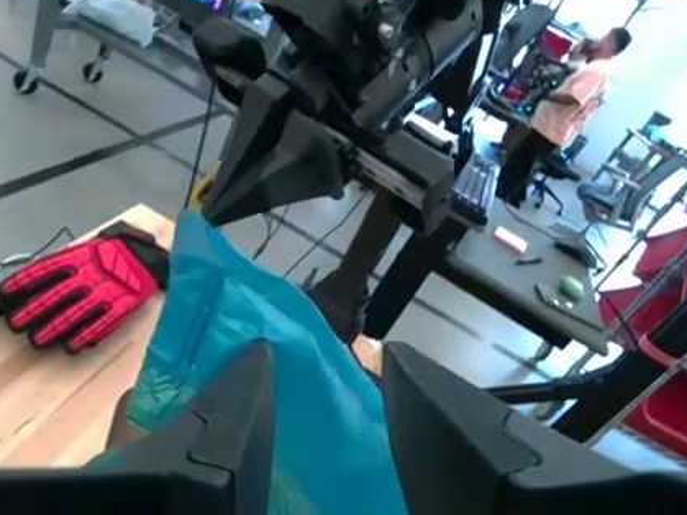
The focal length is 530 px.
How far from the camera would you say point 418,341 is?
2.575m

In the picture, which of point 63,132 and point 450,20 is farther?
point 63,132

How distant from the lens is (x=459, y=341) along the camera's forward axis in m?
2.769

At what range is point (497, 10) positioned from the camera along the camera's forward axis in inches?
13.31

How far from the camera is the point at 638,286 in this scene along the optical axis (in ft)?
8.077

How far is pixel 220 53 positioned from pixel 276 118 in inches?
2.54

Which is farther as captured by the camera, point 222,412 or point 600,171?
point 600,171

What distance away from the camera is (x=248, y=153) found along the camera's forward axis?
0.286 meters

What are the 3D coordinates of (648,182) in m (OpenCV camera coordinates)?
(2.443, -0.597, 4.563)

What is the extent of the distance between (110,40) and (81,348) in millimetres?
3158

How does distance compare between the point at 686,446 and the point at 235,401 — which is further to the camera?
the point at 686,446

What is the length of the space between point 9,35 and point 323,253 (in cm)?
256.4

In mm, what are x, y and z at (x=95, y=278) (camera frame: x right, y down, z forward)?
(-322, 26, 659)

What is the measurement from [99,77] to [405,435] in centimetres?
392.4

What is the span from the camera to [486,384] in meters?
2.539

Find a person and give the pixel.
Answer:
(579, 92)

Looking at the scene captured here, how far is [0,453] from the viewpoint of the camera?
1.604 feet

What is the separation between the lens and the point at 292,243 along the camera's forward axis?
2.809 m
